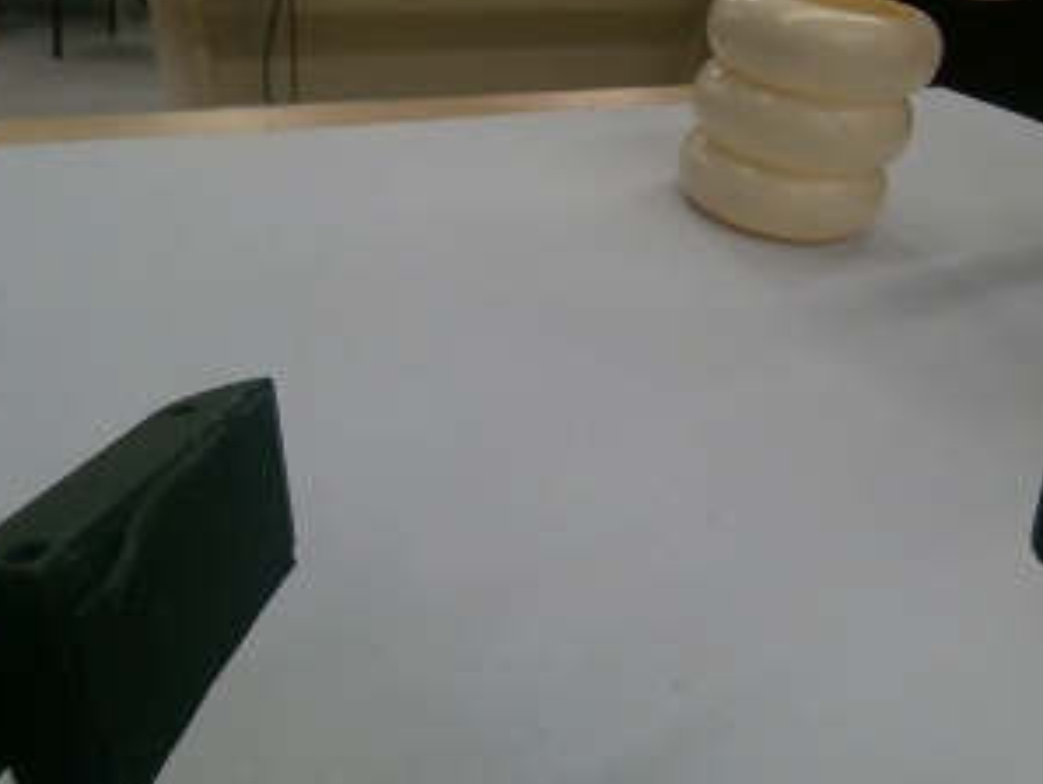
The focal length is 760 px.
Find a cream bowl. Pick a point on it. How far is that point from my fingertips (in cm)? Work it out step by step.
Where the fingertips would meet: at (649, 406), depth ≈ 11.2 cm
Cream bowl: at (820, 40), depth ≈ 30.3 cm
Ahead = object depth − fingertip depth = 30.3 − 11.2 = 19.1 cm
Right of the fingertips ≈ 8.6 cm
Down from the fingertips ≈ -14.3 cm
Straight-line distance = √(ahead² + right² + down²) = √(19.1² + 8.6² + (-14.3)²) = 25.4 cm
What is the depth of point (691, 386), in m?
0.254
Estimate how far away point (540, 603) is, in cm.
17.5
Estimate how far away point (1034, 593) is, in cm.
19.8
